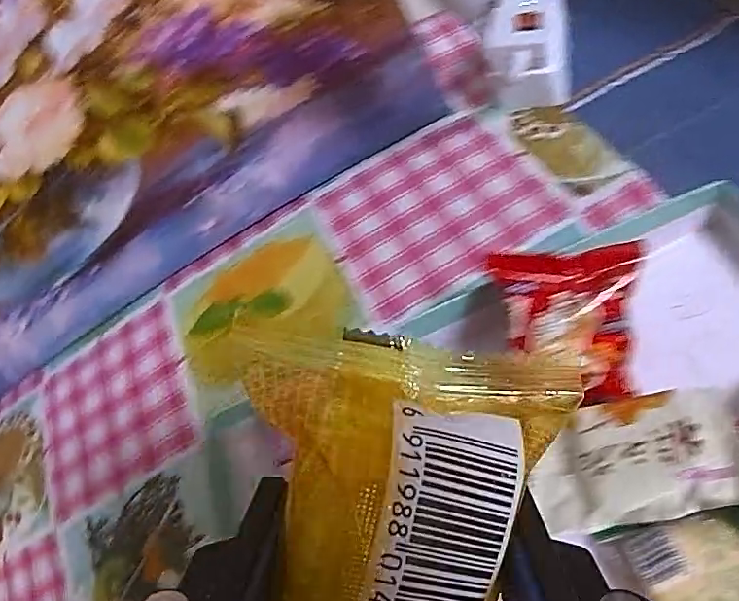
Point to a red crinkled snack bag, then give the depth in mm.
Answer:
(569, 302), 226 mm

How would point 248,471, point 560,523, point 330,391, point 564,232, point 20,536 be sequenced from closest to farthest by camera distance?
1. point 330,391
2. point 560,523
3. point 248,471
4. point 564,232
5. point 20,536

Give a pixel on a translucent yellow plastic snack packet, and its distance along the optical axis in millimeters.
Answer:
(374, 526), 91 millimeters

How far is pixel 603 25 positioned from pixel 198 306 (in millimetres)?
358

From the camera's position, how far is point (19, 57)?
0.298 meters

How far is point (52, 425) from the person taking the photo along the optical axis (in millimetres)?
374

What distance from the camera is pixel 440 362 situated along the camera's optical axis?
113 millimetres

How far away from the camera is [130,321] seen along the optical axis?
0.398 m

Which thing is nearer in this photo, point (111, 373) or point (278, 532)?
point (278, 532)

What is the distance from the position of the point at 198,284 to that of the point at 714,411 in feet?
1.040

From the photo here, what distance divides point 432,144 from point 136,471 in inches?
10.88

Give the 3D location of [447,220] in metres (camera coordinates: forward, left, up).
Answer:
(0.341, -0.045, 0.046)

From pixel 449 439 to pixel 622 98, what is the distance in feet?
1.078

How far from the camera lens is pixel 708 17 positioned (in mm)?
364

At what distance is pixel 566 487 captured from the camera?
0.213m

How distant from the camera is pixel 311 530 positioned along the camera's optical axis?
0.095 meters

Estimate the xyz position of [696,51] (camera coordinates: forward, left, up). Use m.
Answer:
(0.349, -0.227, 0.179)

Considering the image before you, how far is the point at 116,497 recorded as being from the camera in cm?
32.0

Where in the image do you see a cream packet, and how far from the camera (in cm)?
(656, 458), 19.6 cm

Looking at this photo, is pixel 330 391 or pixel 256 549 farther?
pixel 330 391
